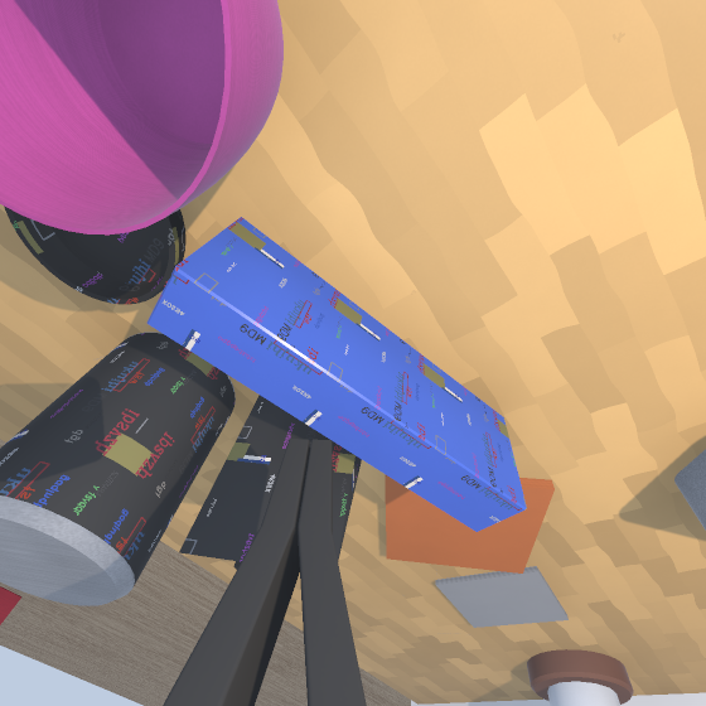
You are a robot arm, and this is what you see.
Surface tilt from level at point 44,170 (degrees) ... 86°
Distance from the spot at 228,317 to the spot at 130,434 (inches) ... 2.9 inches
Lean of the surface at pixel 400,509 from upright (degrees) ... 90°
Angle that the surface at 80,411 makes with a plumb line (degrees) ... 0°
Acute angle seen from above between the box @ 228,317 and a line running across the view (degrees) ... 38°
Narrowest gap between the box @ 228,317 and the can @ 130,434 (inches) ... 1.9 inches
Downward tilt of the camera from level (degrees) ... 54°
